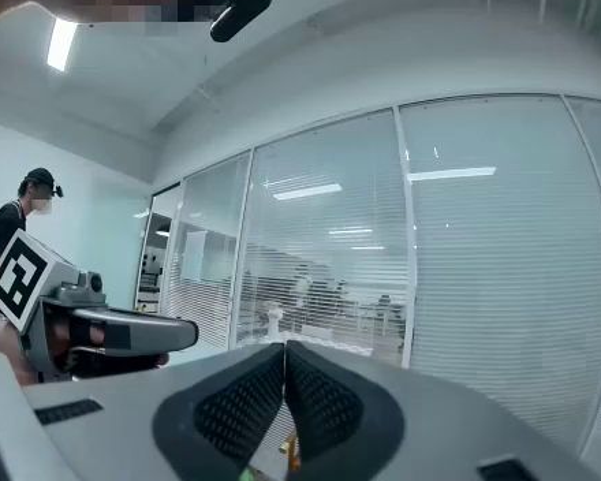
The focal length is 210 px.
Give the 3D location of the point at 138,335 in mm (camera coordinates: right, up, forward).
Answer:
(-120, -72, 119)

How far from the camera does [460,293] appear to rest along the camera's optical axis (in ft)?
2.515

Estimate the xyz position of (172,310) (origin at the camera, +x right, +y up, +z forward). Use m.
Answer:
(-1.146, -0.641, 1.606)

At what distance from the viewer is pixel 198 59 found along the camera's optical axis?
1560 millimetres

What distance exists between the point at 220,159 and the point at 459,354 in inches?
82.83

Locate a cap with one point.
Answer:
[43,179]

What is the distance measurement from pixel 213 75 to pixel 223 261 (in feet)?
6.744

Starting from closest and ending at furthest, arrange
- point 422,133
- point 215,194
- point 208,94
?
point 422,133
point 215,194
point 208,94

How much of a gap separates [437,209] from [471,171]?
0.274m

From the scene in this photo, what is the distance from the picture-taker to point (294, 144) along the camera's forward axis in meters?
1.366

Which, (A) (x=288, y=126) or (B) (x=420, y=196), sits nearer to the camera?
(B) (x=420, y=196)

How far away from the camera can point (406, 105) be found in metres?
1.042

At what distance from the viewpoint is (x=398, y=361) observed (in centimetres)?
81.9

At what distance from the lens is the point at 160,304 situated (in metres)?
1.722

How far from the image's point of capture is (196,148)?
78.30 inches

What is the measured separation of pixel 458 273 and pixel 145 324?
105.4 cm

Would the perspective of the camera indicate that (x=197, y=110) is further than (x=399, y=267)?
Yes

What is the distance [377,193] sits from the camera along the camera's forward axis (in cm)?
104.3
